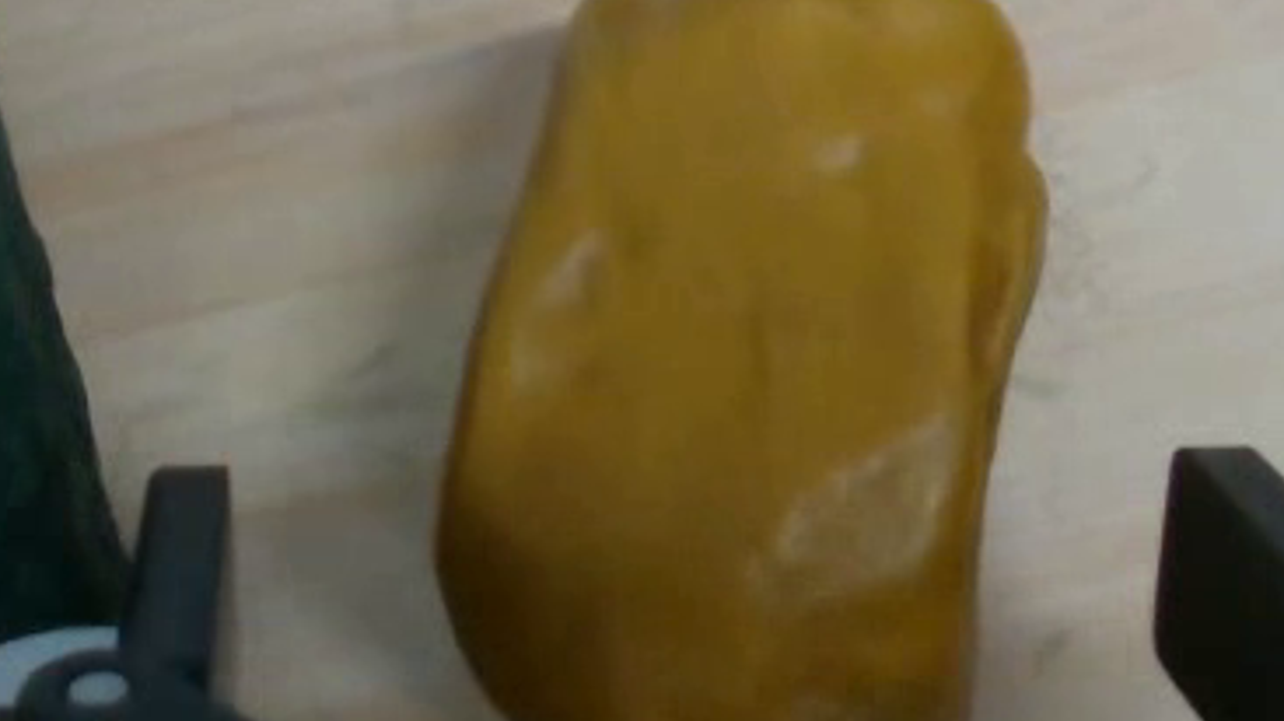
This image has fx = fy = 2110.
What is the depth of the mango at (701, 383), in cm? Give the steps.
Actual size ≈ 4.9 cm
Opposite edges: (468, 346), (993, 430)
Size in pixels = √((993 − 468)² + (430 − 346)²) = 532 px
Depth = focal length × actual size ÷ size in pixels = 2110 × 4.9 ÷ 532 = 19.4 cm
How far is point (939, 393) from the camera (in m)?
0.195
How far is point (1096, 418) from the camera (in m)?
0.240
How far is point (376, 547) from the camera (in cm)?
24.2
